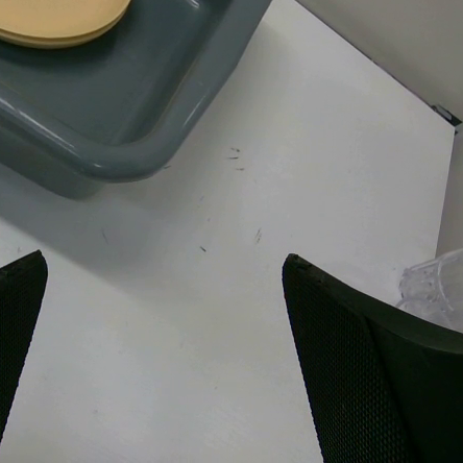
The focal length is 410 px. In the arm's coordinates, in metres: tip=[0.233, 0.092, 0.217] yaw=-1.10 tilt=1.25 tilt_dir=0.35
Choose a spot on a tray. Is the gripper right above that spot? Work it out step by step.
Tray: at (92, 114)
Spot straight below the gripper: (84, 317)
Error right in the image ≈ -0.010 m
Error up in the image ≈ 0.187 m
Image right, in the arm's axes = (cos(yaw), sin(yaw)) = (cos(-1.10), sin(-1.10)) = (0.454, -0.891)
Image up, in the arm's axes = (-sin(yaw), cos(yaw)) = (0.891, 0.454)
Move = error right * image right + error up * image up = -0.010 * (0.454, -0.891) + 0.187 * (0.891, 0.454) = (0.162, 0.094) m
New position = tip + move = (0.233, 0.092) + (0.162, 0.094) = (0.395, 0.186) m
Distance to move = sqrt(0.162^2 + 0.094^2) = 0.187 m
Lined up (within 0.02 m)? 0.187 >= 0.02, so no
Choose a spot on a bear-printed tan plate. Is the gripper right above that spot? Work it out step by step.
Bear-printed tan plate: at (41, 4)
Spot straight below the gripper: (84, 317)
Error right in the image ≈ -0.070 m
Error up in the image ≈ 0.292 m
Image right, in the arm's axes = (cos(yaw), sin(yaw)) = (cos(-1.10), sin(-1.10)) = (0.454, -0.891)
Image up, in the arm's axes = (-sin(yaw), cos(yaw)) = (0.891, 0.454)
Move = error right * image right + error up * image up = -0.070 * (0.454, -0.891) + 0.292 * (0.891, 0.454) = (0.228, 0.195) m
New position = tip + move = (0.233, 0.092) + (0.228, 0.195) = (0.461, 0.287) m
Distance to move = sqrt(0.228^2 + 0.195^2) = 0.300 m
Lined up (within 0.02 m)? 0.300 >= 0.02, so no
